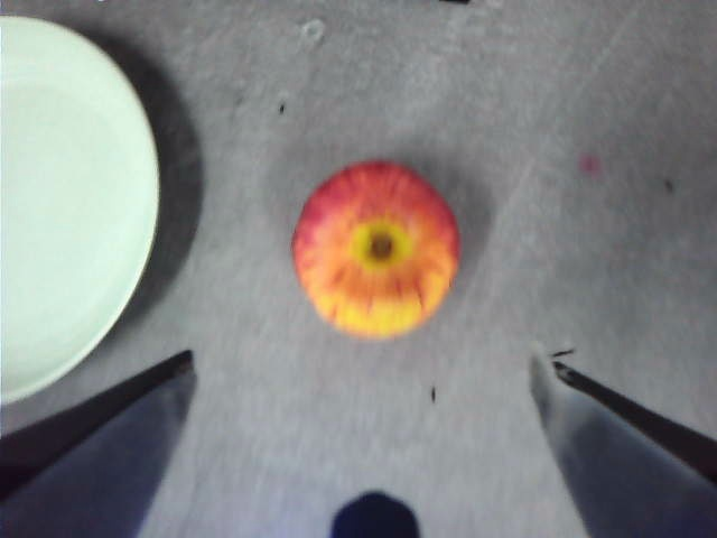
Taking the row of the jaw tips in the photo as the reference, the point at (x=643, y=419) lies below it.
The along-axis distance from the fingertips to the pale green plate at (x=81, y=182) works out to 15.9 centimetres.
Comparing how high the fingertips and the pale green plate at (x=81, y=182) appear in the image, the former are lower.
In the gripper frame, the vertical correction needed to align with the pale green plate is 1.6 centimetres up.
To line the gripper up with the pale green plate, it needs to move 15.5 centimetres left.
